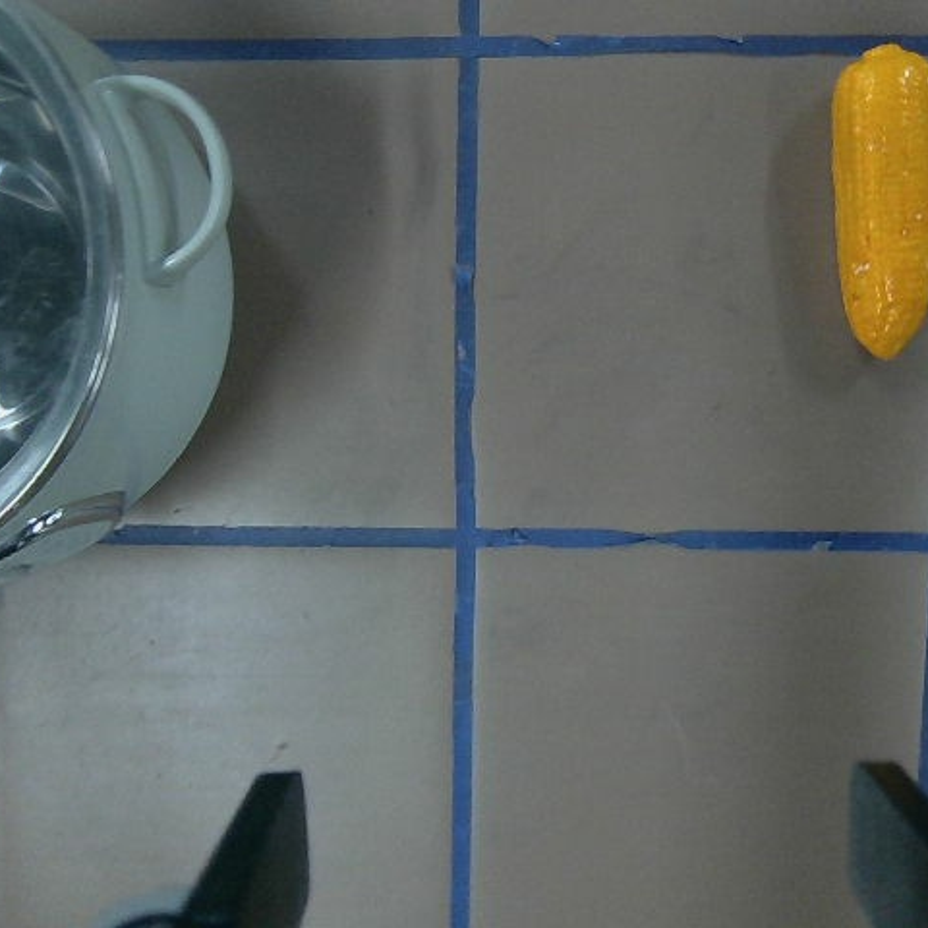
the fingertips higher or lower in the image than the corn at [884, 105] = lower
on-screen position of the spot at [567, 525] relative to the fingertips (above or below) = above
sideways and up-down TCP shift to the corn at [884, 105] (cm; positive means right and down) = [15.1, -19.2]
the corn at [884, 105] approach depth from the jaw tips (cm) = 24.4
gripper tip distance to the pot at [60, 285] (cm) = 35.0
